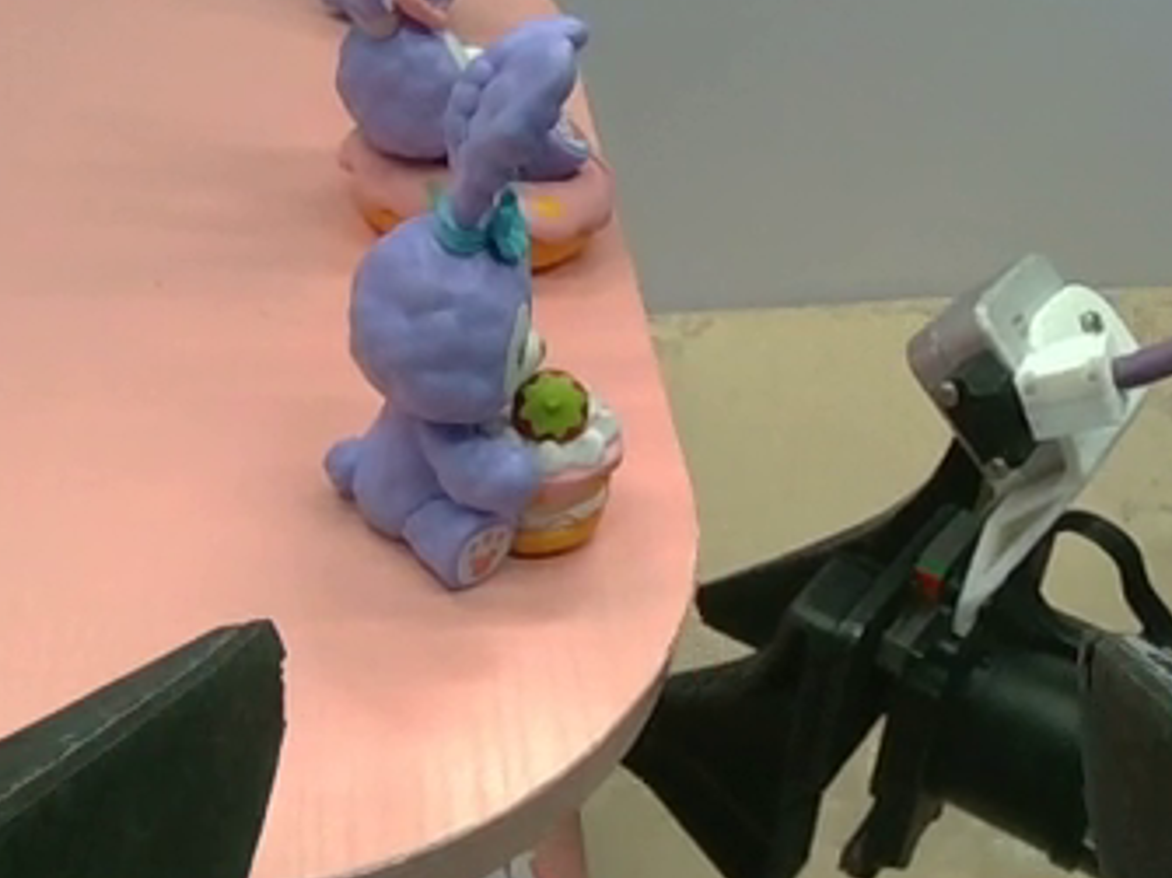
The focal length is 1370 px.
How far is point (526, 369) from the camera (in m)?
0.22
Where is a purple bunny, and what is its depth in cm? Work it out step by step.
Position in the image: (442, 480)
Edge pixels: (355, 286), (529, 304)
Size in the image = sqrt((529 - 355)^2 + (304 - 286)^2) = 175 px
Real size ≈ 2.7 cm
Depth = focal length * real size / size in the image = 1370 * 2.7 / 175 = 21.1 cm
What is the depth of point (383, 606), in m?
0.22
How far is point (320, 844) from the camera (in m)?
0.18
